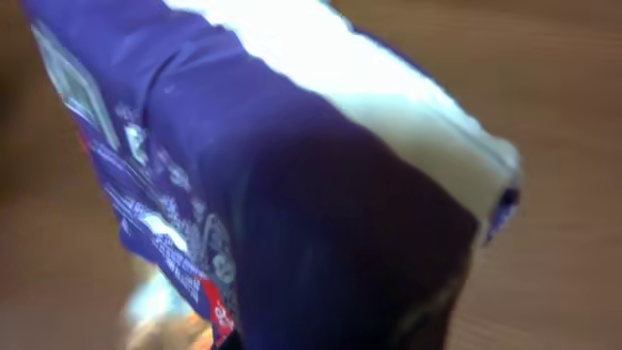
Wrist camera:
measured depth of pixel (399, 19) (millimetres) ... 409
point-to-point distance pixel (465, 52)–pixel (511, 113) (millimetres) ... 93
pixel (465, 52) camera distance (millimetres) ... 388
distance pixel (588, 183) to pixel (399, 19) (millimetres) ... 288
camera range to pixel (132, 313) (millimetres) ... 342
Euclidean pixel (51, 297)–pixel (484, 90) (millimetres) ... 557
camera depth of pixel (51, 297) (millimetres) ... 355
